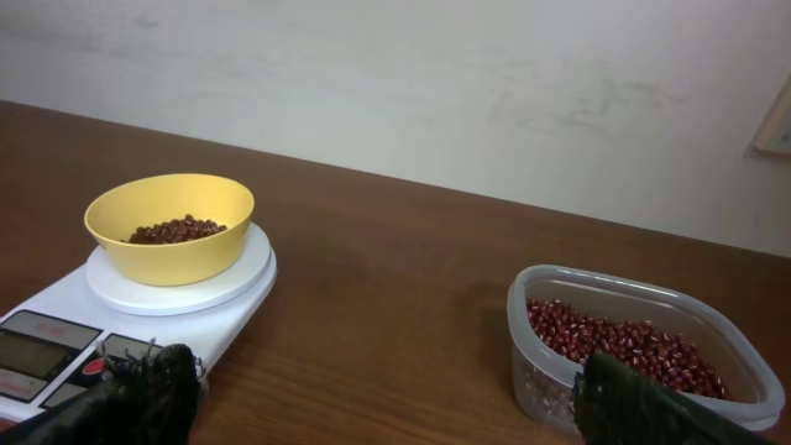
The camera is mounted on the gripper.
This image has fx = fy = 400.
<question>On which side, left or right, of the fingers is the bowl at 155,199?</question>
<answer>left</answer>
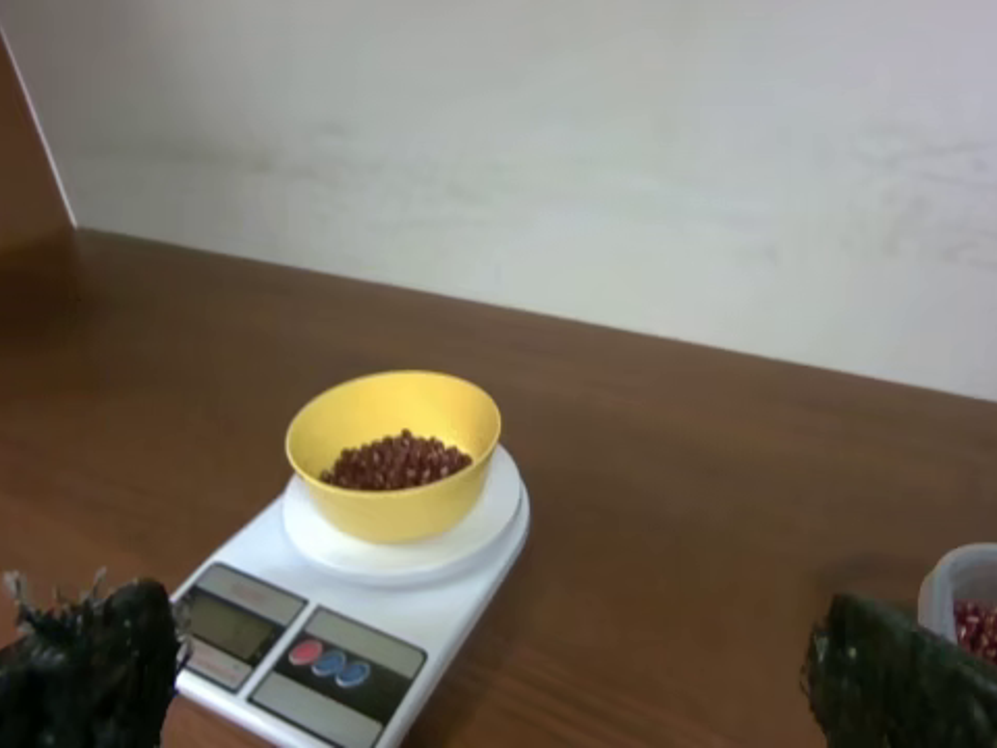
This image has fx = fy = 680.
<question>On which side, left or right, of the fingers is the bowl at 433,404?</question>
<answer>left</answer>
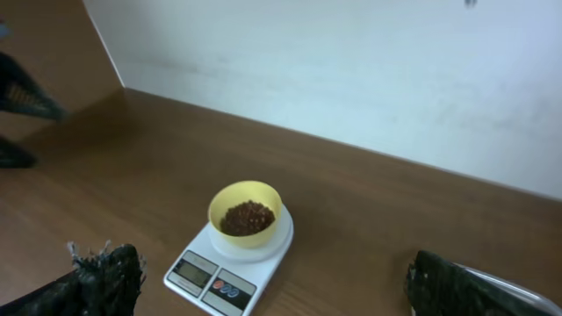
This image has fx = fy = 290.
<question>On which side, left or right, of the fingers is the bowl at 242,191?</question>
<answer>left</answer>
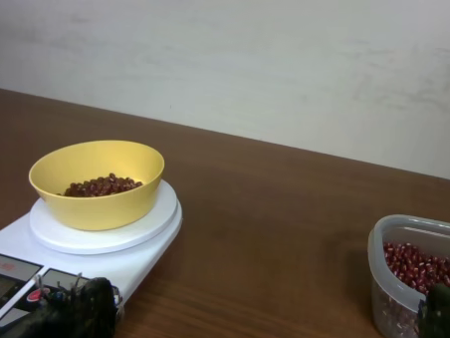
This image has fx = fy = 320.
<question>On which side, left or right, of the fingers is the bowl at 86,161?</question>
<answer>left</answer>
